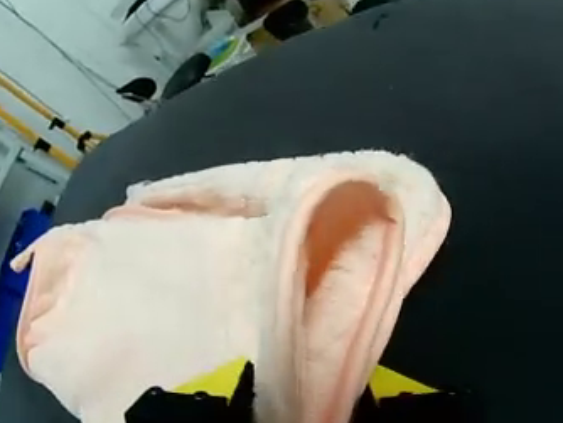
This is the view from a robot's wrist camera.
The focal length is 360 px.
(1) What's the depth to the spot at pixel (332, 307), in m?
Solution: 0.099 m from the camera.
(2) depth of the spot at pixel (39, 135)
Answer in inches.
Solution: It's 62.3 in away.
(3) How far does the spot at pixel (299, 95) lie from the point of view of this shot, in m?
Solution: I'd say 0.250 m.
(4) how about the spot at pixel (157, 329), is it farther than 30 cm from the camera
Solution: No.
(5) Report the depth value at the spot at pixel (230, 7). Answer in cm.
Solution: It's roughly 231.7 cm from the lens.
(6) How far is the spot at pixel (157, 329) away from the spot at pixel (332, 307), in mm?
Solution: About 116 mm apart.
